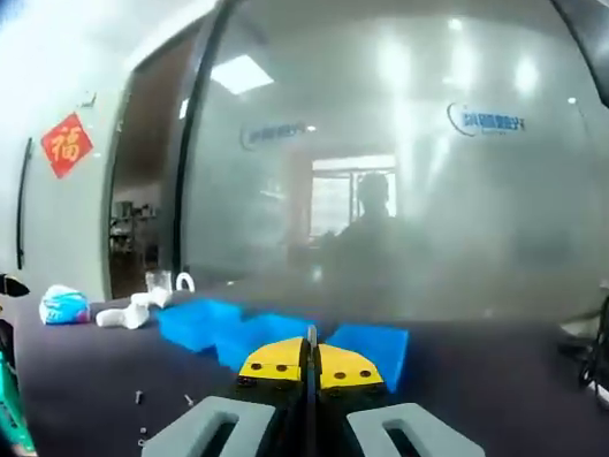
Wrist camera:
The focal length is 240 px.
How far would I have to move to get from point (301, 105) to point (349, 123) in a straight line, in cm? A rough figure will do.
approximately 17 cm
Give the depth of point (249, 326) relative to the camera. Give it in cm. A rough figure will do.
approximately 43 cm
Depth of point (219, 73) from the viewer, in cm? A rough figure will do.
approximately 84 cm
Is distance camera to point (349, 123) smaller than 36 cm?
nope
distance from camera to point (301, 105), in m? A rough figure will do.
approximately 0.68 m
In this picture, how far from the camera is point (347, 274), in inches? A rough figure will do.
approximately 25 in
